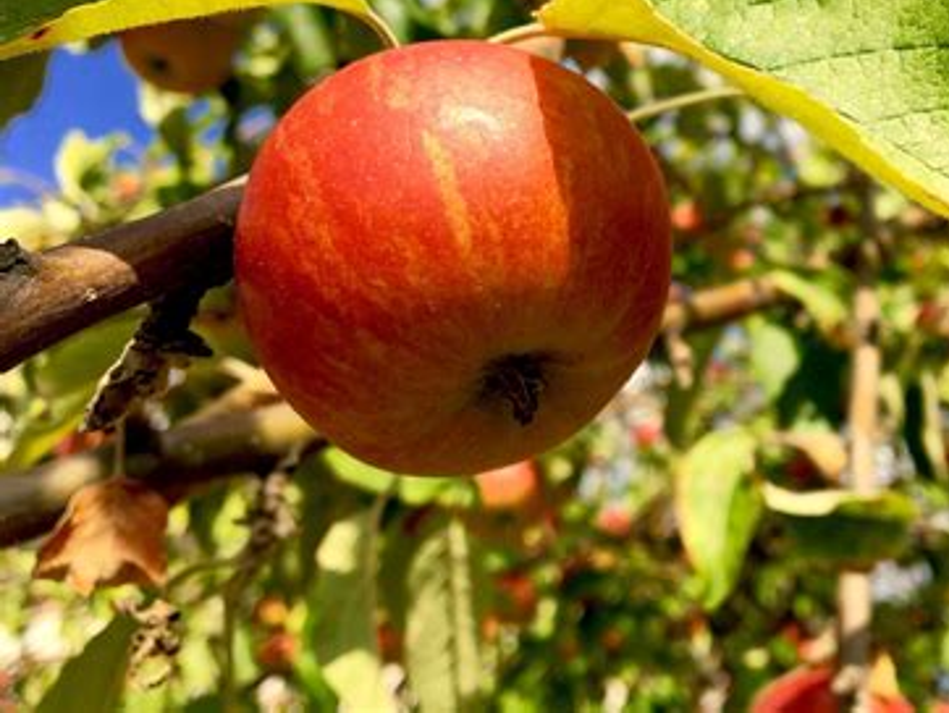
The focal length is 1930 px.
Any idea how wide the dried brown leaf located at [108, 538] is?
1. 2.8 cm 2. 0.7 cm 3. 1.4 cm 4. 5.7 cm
1
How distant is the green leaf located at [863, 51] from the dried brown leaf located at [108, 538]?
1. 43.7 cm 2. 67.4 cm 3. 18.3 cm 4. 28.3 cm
3
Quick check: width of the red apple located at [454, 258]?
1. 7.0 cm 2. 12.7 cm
1
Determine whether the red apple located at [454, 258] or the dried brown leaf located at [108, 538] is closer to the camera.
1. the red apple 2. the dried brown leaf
1
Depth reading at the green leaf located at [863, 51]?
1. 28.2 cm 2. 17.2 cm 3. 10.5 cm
1
